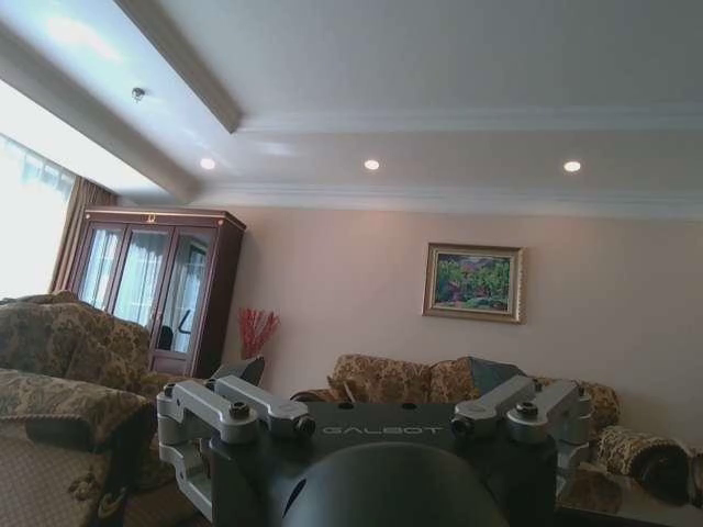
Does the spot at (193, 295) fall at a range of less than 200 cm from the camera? No
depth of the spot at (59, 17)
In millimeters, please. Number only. 2339
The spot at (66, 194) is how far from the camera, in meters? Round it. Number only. 4.16
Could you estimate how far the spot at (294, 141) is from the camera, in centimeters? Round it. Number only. 338
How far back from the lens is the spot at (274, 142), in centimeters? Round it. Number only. 344
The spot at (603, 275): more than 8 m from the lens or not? No
